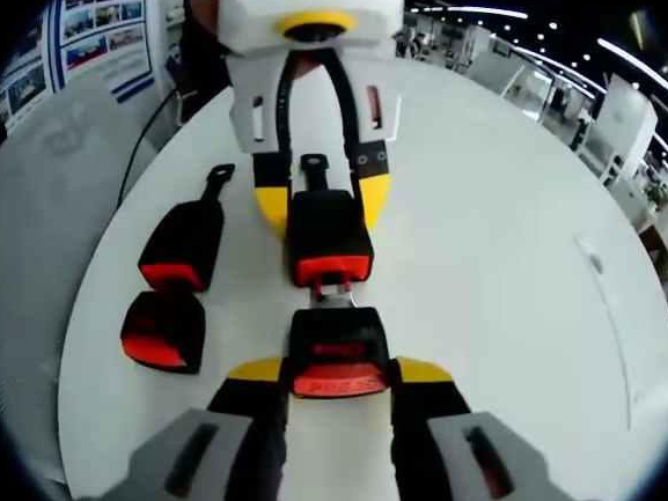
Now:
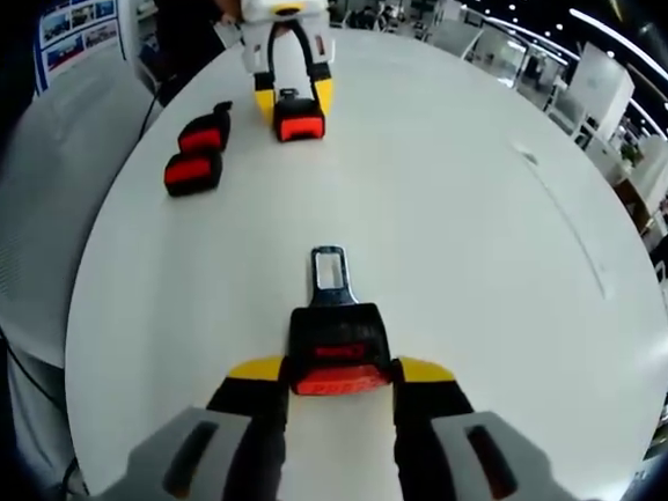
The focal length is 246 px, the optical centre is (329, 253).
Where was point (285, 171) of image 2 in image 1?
hidden
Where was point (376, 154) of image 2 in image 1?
[440, 314]
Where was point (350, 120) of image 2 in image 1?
[402, 230]
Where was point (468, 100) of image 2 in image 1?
[529, 168]
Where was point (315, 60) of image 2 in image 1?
[364, 137]
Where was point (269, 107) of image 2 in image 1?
[280, 214]
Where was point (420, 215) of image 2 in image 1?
hidden
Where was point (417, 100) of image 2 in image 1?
[482, 177]
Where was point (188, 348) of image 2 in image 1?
out of view
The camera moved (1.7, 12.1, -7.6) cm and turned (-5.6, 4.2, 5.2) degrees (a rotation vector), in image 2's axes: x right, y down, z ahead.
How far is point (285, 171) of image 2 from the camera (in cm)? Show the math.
In image 1: hidden, so can't triangulate
Depth ≈ 21.1 cm
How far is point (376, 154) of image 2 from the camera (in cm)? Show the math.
In image 1: (440, 314)
Lens distortion: too large to triangulate
Depth ≈ 23.3 cm
